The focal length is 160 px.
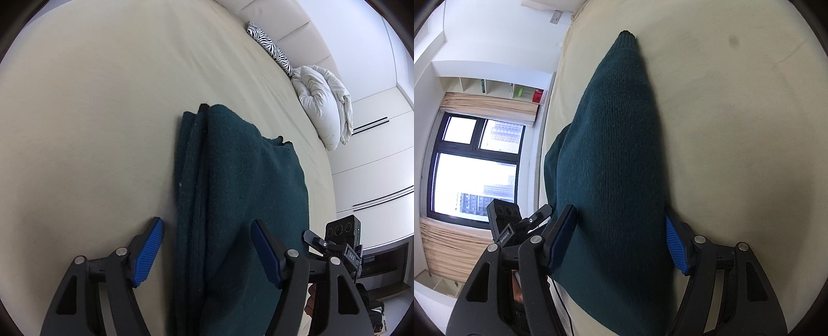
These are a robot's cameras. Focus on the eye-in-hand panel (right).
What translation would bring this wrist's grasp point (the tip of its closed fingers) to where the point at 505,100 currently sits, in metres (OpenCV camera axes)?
(-1.960, -1.216, 2.045)

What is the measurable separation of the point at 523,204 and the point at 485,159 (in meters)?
1.094

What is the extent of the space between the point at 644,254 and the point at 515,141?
3.116 m

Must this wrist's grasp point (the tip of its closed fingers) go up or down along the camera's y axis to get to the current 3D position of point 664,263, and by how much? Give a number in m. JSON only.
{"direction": "down", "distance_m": 0.034}

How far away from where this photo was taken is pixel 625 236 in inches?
4.04

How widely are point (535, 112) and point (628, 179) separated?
2.911 m

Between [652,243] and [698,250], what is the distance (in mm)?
38

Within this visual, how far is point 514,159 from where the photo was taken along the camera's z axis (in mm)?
2457

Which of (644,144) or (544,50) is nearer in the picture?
(644,144)

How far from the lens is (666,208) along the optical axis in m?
0.109

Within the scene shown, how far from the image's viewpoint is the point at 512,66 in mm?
1531

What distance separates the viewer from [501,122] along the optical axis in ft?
7.932

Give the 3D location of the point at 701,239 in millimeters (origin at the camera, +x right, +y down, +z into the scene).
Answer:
(48, 40, 73)

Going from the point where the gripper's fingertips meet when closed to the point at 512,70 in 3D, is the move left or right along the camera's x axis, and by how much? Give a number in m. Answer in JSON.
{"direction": "left", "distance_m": 1.478}

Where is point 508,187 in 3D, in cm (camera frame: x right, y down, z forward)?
(-190.3, 34.9, 236.3)

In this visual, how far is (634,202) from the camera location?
10.5 cm

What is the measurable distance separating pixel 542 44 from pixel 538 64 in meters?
0.334

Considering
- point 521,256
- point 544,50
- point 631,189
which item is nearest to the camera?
point 521,256

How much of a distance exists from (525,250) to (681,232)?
90mm

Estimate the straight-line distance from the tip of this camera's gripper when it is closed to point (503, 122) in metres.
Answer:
3.263

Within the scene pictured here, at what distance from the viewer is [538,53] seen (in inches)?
59.58

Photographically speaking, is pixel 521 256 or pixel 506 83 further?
pixel 506 83

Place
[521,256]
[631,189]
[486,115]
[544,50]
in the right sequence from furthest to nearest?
[486,115]
[544,50]
[631,189]
[521,256]

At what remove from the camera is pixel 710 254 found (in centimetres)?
6.1

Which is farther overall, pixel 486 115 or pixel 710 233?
pixel 486 115

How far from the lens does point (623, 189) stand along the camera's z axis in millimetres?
107

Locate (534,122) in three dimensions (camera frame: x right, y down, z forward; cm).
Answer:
(-147.2, -80.9, 256.5)
